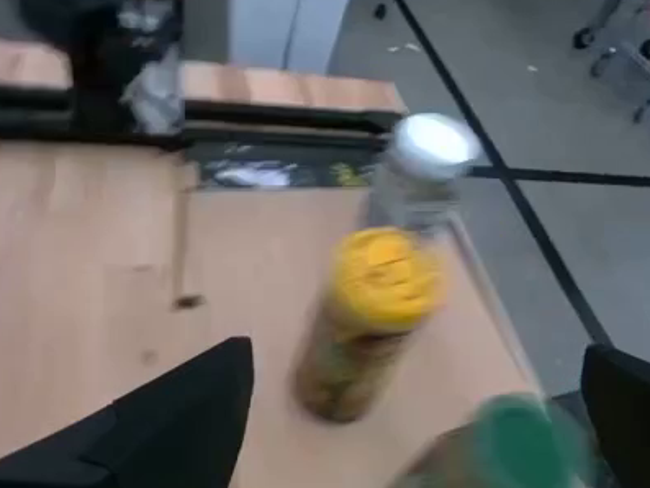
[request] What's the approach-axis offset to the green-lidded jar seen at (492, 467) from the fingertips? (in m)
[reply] 0.05 m
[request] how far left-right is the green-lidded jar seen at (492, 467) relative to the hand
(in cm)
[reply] Right 3 cm
